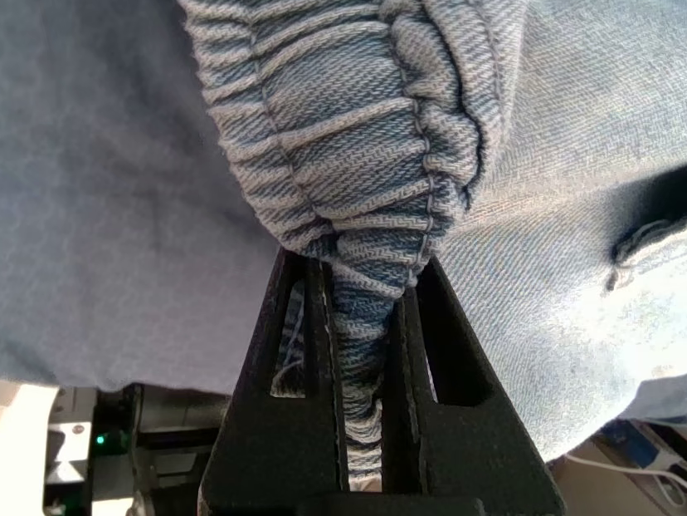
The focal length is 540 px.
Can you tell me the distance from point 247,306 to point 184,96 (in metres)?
0.072

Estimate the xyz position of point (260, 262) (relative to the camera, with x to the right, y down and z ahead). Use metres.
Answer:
(-0.026, 0.001, 0.165)

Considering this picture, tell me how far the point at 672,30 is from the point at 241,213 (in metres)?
0.111

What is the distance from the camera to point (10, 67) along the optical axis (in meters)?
0.111

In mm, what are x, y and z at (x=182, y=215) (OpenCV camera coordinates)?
(-44, -12, 146)

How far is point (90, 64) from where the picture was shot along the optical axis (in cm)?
11.7

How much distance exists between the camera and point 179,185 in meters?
0.141

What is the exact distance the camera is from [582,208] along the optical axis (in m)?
0.153

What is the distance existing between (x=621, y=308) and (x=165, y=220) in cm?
14.2

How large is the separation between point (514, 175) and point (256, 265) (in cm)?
7.9

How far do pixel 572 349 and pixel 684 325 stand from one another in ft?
0.178

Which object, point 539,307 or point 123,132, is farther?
point 539,307

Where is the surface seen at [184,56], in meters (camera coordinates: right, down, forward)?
(-0.037, -0.047, 0.123)

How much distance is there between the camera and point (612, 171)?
13.5 centimetres

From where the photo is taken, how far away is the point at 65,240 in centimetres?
13.7

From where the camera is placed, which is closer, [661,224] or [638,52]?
[638,52]

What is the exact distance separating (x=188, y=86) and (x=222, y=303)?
0.231ft

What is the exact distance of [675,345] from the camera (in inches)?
8.01

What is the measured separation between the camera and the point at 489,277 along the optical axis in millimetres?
149

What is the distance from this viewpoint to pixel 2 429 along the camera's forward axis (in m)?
0.540

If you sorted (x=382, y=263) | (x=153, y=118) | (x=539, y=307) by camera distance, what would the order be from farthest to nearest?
(x=539, y=307) → (x=153, y=118) → (x=382, y=263)

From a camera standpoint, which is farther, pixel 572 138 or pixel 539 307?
pixel 539 307

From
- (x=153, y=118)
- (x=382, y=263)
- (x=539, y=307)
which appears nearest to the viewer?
(x=382, y=263)
